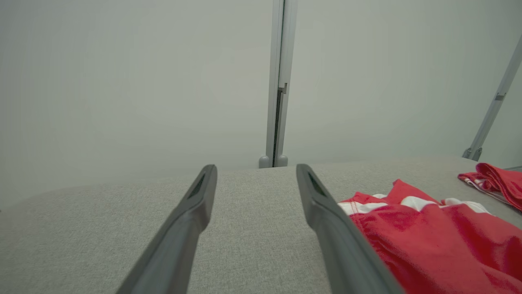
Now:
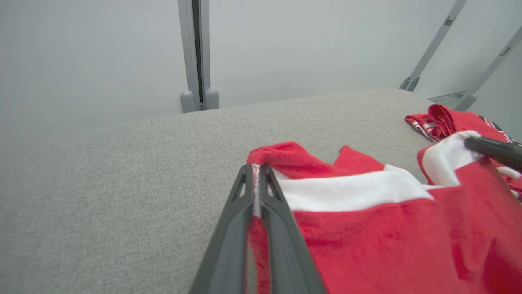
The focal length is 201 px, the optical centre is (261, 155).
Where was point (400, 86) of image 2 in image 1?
[463, 155]
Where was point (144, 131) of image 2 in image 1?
[255, 174]
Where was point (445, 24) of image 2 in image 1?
[496, 99]
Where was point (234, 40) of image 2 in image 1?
[304, 120]
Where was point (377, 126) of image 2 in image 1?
[431, 181]
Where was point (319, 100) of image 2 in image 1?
[377, 162]
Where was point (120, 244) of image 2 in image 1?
[260, 227]
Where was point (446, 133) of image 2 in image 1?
[495, 185]
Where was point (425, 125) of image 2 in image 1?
[476, 180]
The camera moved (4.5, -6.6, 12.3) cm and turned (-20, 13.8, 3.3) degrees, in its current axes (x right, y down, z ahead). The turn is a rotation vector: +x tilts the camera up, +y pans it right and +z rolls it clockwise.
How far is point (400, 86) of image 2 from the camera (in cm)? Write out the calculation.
In image 1: (463, 155)
Lens distortion: too large to triangulate
Depth by eye ≈ 101.2 cm
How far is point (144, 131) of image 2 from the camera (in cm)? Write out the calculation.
In image 1: (255, 174)
Lens distortion: small
Corrected for the turn = (255, 174) rotated by (20, -13.8, -3.3) degrees = (203, 104)
Disparity in x = 203 - 144 = 59 px
Pixels from centre = 203 - 261 = -58 px
Depth = (focal length · move right - pixels from centre · move ahead) / disparity = (201 · 4.5 - (-58) · 12.3) / 59 = (904.5 - (-713.4)) / 59 = 1617.9 / 59 = 27.4 cm
